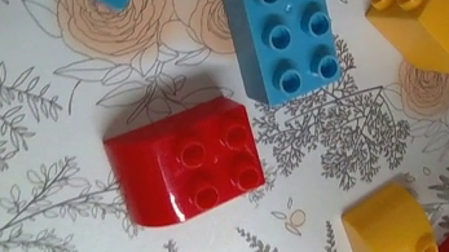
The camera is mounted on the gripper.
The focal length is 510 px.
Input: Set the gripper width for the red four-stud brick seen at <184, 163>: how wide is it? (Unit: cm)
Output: Looks like 3.4 cm.
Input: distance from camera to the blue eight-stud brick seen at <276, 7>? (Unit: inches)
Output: Roughly 6.8 in from the viewpoint.
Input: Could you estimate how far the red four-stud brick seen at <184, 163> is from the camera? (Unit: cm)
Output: 16.3 cm or so.
